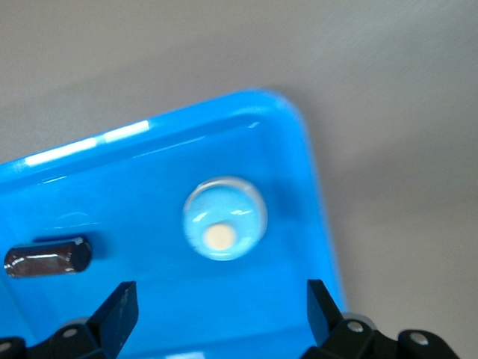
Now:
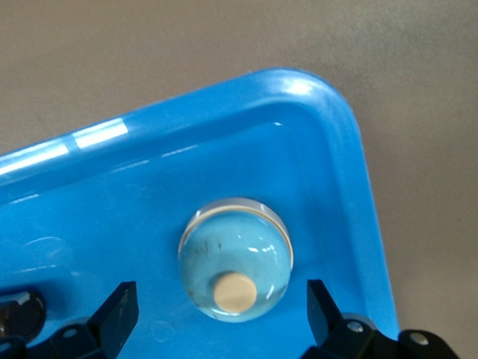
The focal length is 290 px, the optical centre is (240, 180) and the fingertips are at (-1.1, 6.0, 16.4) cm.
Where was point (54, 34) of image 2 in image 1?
[105, 58]
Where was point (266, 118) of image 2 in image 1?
[246, 122]
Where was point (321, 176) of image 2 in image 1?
[283, 162]
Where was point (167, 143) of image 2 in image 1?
[177, 137]
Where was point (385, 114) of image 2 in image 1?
[329, 119]
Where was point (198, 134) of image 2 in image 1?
[198, 131]
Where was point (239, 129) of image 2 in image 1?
[228, 128]
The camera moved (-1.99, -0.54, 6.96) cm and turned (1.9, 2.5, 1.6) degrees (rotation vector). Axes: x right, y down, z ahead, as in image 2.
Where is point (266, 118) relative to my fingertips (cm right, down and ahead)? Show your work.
Match in image 1: (246, 122)
Lens distortion: small
With the camera's turn undone = (246, 122) rotated by (-1.9, -2.5, -1.6) degrees = (232, 132)
Parallax in x = 232 − 266 = -34 px
Pixels from centre = 232 − 240 = -8 px
Depth = (focal length × move right − pixels from centre × move ahead) ÷ parallax = (290 × (-1.99) − (-8) × 6.96) ÷ (-34) = (-577.1 − (-55.68)) ÷ (-34) = -521.42 ÷ (-34) = 15.3 cm
Right of the camera = (x − centre x) × depth ÷ focal length = (266 − 240) × 15.3 ÷ 290 = 1.4 cm
Down from the camera = (y − centre y) × depth ÷ focal length = (118 − 180) × 15.3 ÷ 290 = -3.3 cm
From the fingertips = (right, down, depth) − fingertips = (1.4, -3.3, 15.3) − (-1.1, 6.0, 16.4) = (2.5, -9.3, -1.1) cm
Between the fingers? no
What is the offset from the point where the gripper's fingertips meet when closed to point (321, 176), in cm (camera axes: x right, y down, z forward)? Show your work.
Match in image 1: (283, 162)
Lens distortion: small
With the camera's turn undone = (283, 162) rotated by (-1.9, -2.5, -1.6) degrees = (270, 171)
Parallax in x = 270 − 321 = -51 px
Pixels from centre = 270 − 240 = 30 px
Depth = (focal length × move right − pixels from centre × move ahead) ÷ parallax = (290 × (-1.99) − 30 × 6.96) ÷ (-51) = (-577.1 − 208.8) ÷ (-51) = -785.9 ÷ (-51) = 15.4 cm
Right of the camera = (x − centre x) × depth ÷ focal length = (321 − 240) × 15.4 ÷ 290 = 4.3 cm
Down from the camera = (y − centre y) × depth ÷ focal length = (176 − 180) × 15.4 ÷ 290 = -0.2 cm
From the fingertips = (right, down, depth) − fingertips = (4.3, -0.2, 15.4) − (-1.1, 6.0, 16.4) = (5.4, -6.2, -1.0) cm
Between the fingers? no
